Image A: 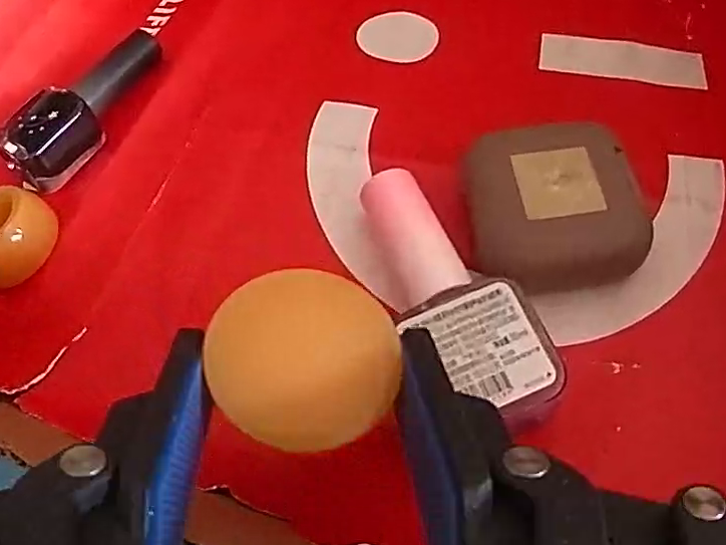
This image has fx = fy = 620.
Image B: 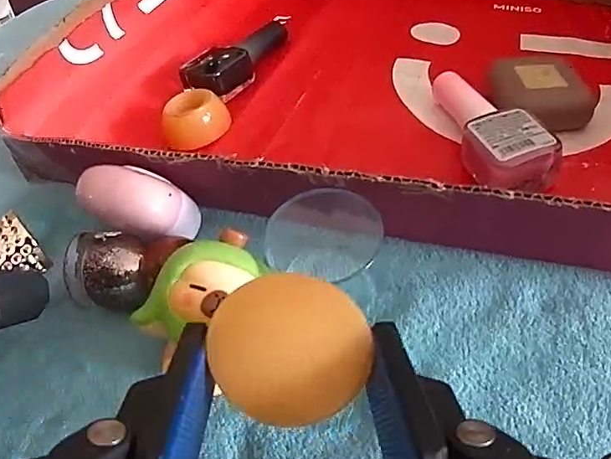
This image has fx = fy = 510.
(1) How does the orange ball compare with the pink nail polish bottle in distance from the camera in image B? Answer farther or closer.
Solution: closer
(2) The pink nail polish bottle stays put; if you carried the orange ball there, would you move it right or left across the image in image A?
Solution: right
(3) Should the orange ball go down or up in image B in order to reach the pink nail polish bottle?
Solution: up
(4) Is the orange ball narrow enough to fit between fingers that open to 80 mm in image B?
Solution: yes
